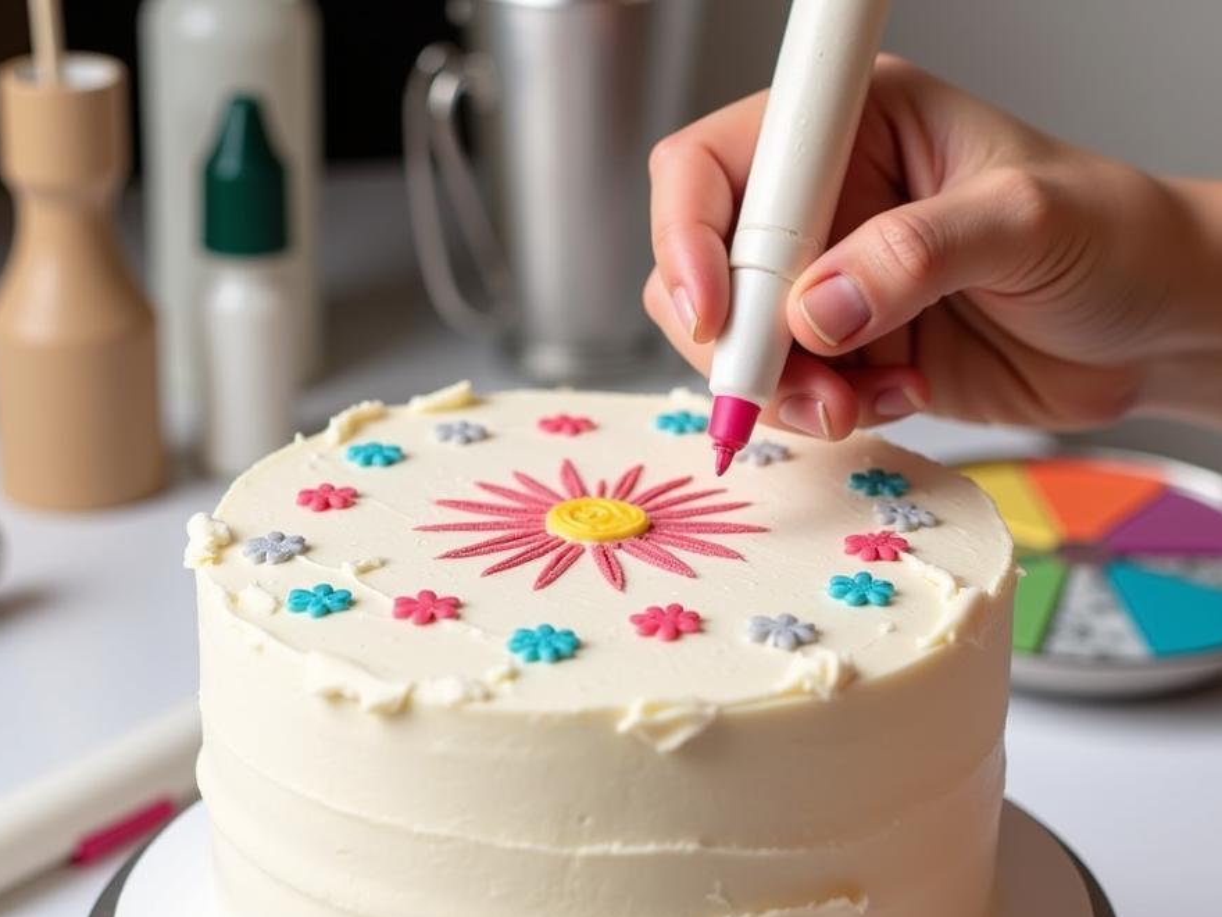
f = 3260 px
Given 40 centimeters, is the cake at [601, 744] nearer the camera than that? Reply YES or NO.
NO
the depth at the spot at pixel [211, 568]? Give it in centimeters.
Approx. 65 centimeters
Is the spot at pixel [325, 478] nearer to the point the photo was taken from than the spot at pixel [114, 564]? Reply YES or NO.
YES
Checking: how far is the white bottle with green cap at [247, 296] from my camera right now? Give it in centimeters.
Approx. 98 centimeters
